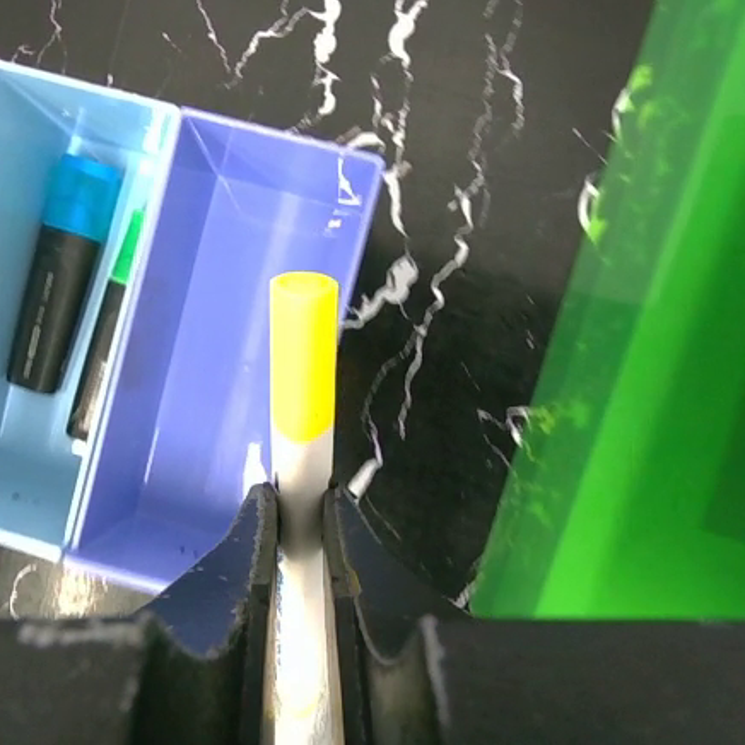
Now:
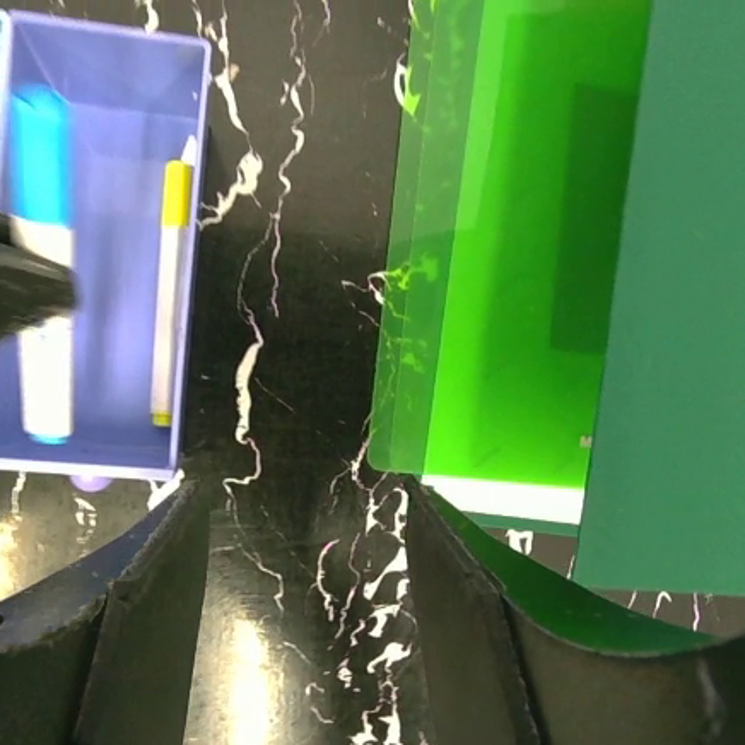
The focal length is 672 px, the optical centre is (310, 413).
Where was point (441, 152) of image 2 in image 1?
[619, 289]
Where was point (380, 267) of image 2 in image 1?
[523, 402]
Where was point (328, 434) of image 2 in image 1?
[432, 570]
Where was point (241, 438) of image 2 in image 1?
hidden
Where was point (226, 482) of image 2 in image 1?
hidden
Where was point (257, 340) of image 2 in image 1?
[375, 458]
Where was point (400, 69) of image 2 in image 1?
[590, 188]
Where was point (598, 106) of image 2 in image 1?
out of view
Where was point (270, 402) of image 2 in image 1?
[378, 525]
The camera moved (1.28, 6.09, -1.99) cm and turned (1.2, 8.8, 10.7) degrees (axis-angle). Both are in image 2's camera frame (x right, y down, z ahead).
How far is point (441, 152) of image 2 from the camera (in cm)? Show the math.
Same point in image 1: (619, 289)
Lens distortion: small
Without the rotation = (619, 289) rotated by (-1.2, -8.8, -10.7) degrees = (476, 267)
Shift in y = 267 - 152 = 115 px
Pixels from centre = 267 - 413 = -146 px
Depth = (focal length · move down - pixels from centre · move ahead) / shift = (672 · 6.09 - (-146) · (-1.99)) / 115 = (4092.48 - 290.54) / 115 = 3801.94 / 115 = 33.1 cm
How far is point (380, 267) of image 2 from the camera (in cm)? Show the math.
Same point in image 1: (523, 402)
Lens distortion: small
Without the rotation = (523, 402) rotated by (-1.2, -8.8, -10.7) degrees = (410, 388)
Shift in y = 388 - 267 = 121 px
Pixels from centre = 388 - 413 = -25 px
Depth = (focal length · move down - pixels from centre · move ahead) / shift = (672 · 6.09 - (-25) · (-1.99)) / 121 = (4092.48 - 49.75) / 121 = 4042.73 / 121 = 33.4 cm
